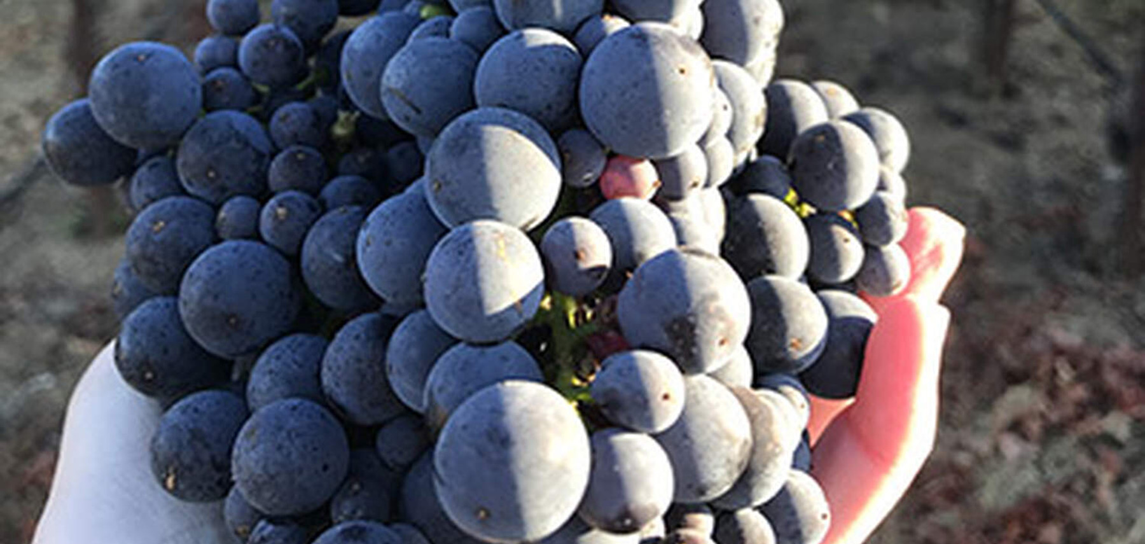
will need to grip the large round grape at <493, 170>, how wide is it Approximately 15mm
If I'm looking through this camera, how far away is the large round grape at <493, 170>? Approximately 170mm
